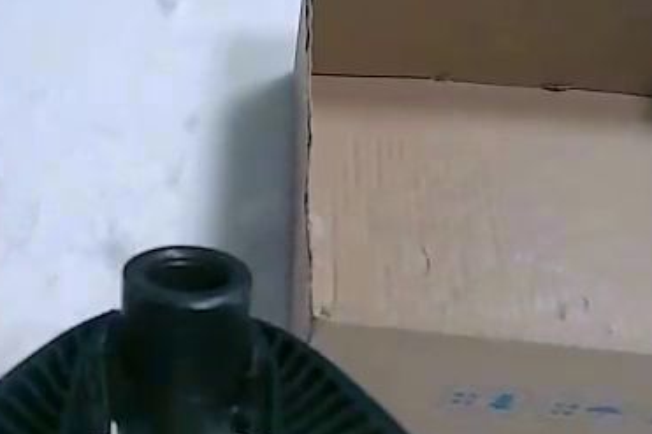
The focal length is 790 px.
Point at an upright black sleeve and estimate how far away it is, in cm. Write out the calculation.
Location: (181, 410)
Opposite edges: (104, 376), (268, 376)
Apparent span = 268 − 104 = 164 px
Physical span ≈ 2.5 cm
Distance = focal length × physical span / apparent span = 790 × 2.5 / 164 = 12.0 cm
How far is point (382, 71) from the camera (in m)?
0.278
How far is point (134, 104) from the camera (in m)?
0.274
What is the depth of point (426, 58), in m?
0.273
